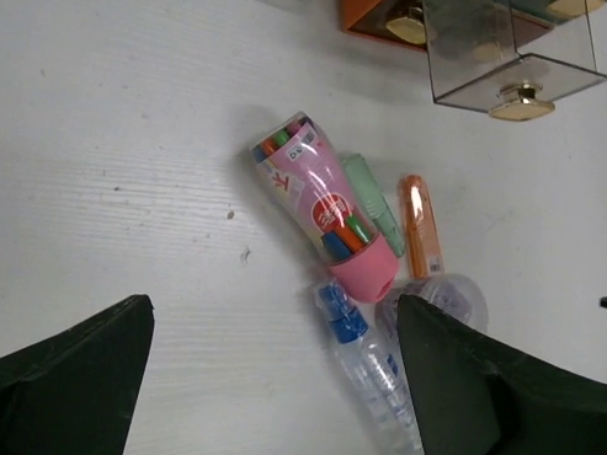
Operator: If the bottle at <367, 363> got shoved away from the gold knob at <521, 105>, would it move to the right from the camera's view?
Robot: No.
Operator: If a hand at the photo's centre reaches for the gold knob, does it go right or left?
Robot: Right.
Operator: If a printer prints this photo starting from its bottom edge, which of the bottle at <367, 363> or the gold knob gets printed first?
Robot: The bottle.
